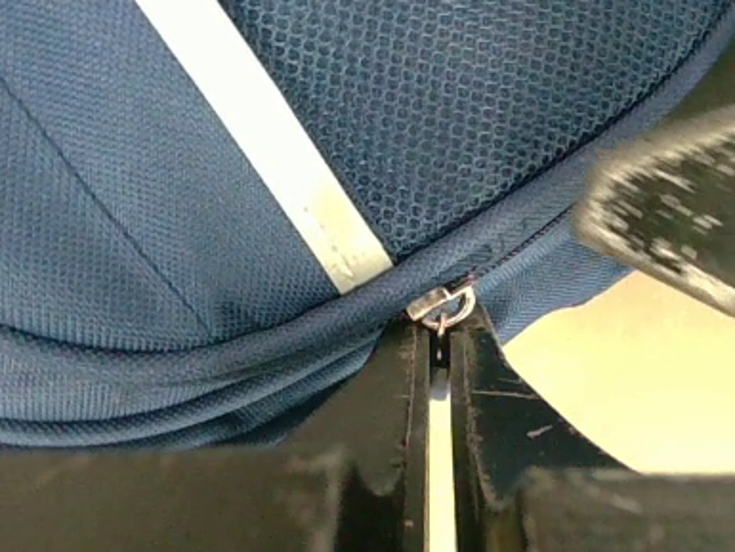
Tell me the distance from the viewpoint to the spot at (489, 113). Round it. 0.12 m
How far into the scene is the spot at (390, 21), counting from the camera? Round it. 0.12 m
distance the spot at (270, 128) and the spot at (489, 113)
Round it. 0.04 m
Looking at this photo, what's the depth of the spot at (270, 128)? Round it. 0.12 m
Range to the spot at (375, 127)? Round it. 0.12 m
